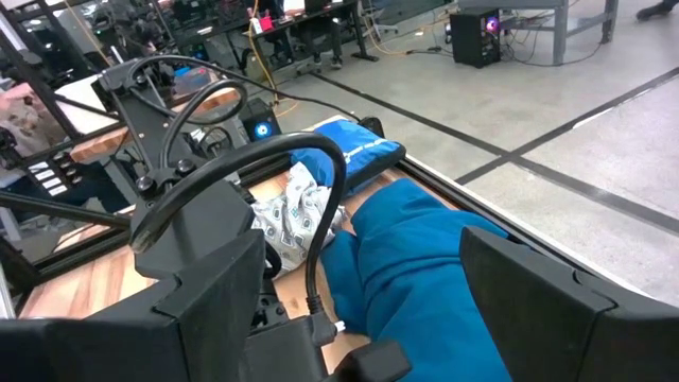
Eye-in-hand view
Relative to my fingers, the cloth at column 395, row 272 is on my right.
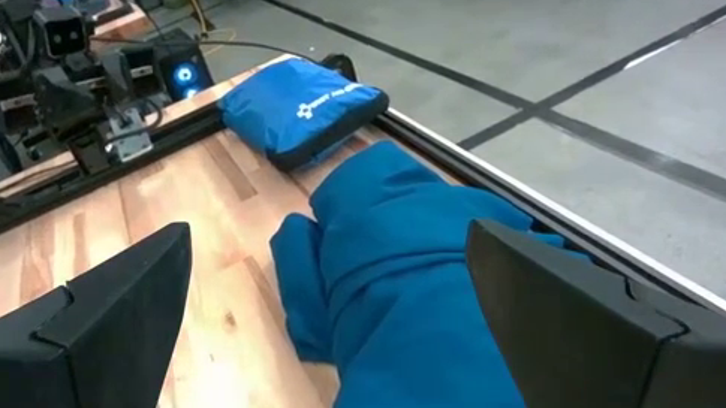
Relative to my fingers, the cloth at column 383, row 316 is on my right.
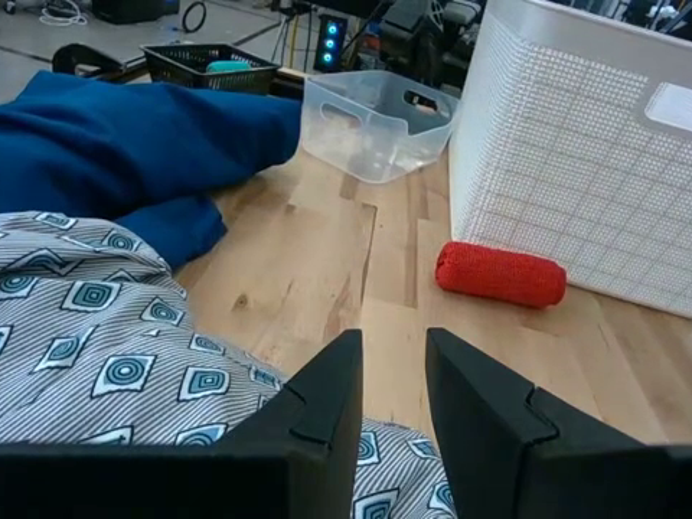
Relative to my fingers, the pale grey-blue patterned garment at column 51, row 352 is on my left.
